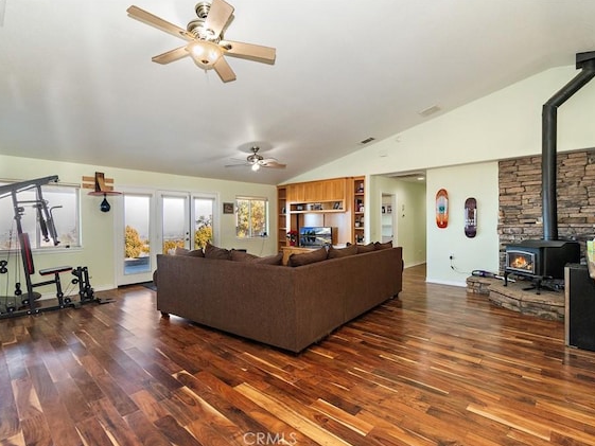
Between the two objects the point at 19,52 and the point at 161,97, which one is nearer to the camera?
the point at 19,52

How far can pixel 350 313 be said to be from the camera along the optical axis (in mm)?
3580

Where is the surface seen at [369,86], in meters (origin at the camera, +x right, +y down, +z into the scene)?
(0.98, -1.86, 4.06)

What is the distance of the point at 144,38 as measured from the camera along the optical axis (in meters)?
2.70

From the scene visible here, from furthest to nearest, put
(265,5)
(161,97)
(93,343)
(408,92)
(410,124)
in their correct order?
(410,124), (408,92), (161,97), (93,343), (265,5)

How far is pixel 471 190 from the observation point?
18.4ft

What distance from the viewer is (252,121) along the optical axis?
4569mm

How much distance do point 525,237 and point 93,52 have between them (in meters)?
6.40

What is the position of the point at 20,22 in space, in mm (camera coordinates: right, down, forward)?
(-2237, -1619, 2398)

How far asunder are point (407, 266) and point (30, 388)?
7608 mm

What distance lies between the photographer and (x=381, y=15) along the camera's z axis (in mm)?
2839

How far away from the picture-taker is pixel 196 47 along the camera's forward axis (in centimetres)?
214

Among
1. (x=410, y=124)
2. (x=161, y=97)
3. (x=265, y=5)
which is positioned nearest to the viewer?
(x=265, y=5)

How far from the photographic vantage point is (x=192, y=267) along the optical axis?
3571 mm

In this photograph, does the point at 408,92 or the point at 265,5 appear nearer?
the point at 265,5

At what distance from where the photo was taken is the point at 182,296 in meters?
3.69

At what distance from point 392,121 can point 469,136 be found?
134 centimetres

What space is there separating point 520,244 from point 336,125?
3391 mm

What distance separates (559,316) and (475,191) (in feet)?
8.37

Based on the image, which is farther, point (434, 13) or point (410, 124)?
point (410, 124)

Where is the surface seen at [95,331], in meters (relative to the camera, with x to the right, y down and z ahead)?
(-2.34, 1.25, 3.46)

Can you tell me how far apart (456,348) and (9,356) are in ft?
14.1

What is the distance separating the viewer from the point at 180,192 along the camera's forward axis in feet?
22.1
